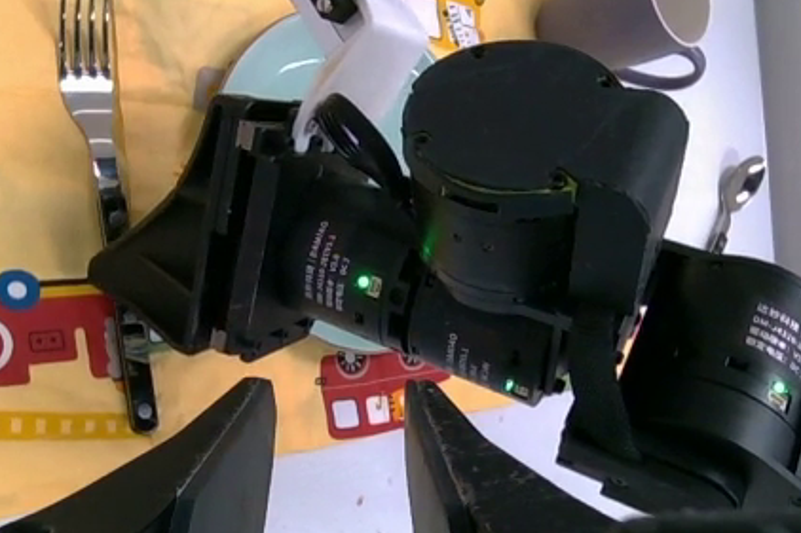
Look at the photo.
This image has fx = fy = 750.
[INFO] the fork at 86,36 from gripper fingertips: 27.8 cm
